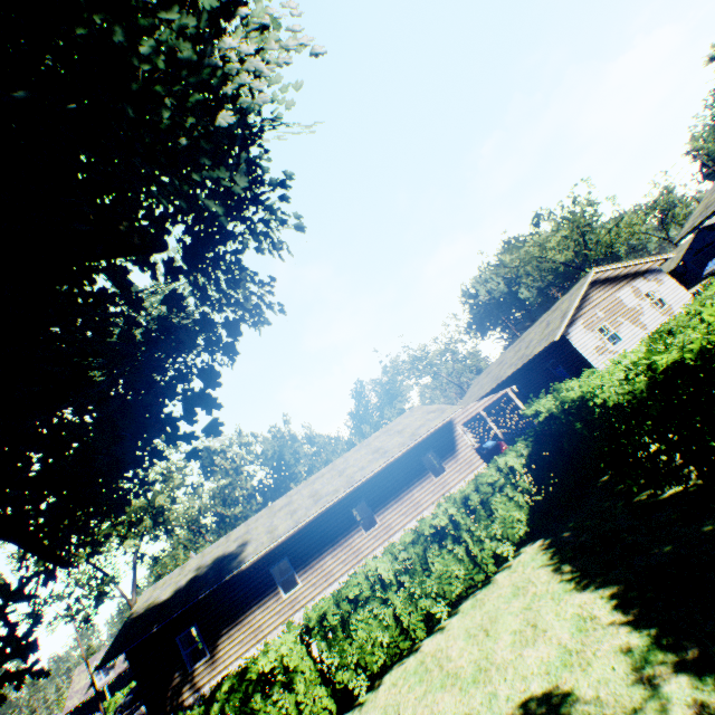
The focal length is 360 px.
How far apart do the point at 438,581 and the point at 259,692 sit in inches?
198

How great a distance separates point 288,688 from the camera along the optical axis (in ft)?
28.4

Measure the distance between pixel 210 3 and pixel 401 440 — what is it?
20.0 meters

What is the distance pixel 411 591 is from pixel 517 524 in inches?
141

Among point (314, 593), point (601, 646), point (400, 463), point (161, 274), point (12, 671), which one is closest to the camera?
point (601, 646)

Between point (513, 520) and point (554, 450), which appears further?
point (554, 450)

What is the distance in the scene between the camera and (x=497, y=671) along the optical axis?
6504 mm

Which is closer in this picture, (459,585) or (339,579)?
(459,585)

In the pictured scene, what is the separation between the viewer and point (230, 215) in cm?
893

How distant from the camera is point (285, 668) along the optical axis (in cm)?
873

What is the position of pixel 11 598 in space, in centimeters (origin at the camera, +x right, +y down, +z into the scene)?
(-575, 401, 595)

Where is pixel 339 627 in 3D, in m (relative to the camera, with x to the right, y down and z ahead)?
(-0.47, 6.92, 9.17)

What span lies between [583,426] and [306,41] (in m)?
11.0

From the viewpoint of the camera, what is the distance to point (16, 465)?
874 cm

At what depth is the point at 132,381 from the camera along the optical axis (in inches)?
398

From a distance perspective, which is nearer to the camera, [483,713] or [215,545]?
[483,713]

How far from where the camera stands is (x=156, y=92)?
572 centimetres

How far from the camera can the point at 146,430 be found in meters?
10.4

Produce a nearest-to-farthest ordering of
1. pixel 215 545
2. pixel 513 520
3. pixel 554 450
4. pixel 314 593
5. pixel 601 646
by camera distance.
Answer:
pixel 601 646
pixel 513 520
pixel 554 450
pixel 314 593
pixel 215 545

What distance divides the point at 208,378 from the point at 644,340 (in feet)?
53.5

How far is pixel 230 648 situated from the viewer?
17062mm

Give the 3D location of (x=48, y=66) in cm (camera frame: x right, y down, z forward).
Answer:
(-498, -469, 576)

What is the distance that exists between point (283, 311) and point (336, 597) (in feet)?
25.2
